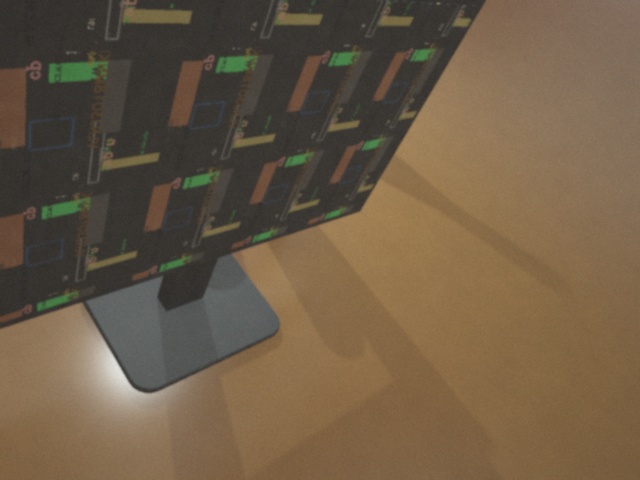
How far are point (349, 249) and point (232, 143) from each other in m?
0.45

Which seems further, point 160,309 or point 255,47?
point 160,309

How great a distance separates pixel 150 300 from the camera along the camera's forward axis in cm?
70.1

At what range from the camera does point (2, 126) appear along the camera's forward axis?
0.35 meters

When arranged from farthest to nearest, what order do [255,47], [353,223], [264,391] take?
1. [353,223]
2. [264,391]
3. [255,47]

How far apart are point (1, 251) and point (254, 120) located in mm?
239

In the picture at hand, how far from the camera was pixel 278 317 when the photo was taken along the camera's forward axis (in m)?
0.76

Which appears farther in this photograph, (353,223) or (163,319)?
(353,223)

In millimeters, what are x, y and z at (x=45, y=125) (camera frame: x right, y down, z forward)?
(-187, -78, 372)

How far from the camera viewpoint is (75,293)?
53.3 centimetres

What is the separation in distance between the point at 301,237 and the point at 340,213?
0.14m

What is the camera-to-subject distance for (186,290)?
0.69m

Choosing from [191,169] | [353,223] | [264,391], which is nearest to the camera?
[191,169]

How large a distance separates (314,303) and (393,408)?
18.8cm

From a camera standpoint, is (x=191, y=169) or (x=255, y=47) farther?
(x=191, y=169)

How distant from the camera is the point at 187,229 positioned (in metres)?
0.57

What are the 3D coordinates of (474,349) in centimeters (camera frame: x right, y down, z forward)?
(24.9, 17.6, 87.9)

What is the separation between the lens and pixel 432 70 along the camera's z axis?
0.65 metres

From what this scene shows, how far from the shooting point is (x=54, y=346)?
62.4 cm

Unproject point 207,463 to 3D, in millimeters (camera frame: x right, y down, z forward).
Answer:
(-123, 245, 599)

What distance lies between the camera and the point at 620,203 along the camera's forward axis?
147.4 centimetres

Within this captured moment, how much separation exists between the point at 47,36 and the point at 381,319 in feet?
2.06

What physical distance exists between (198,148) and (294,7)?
0.15 metres
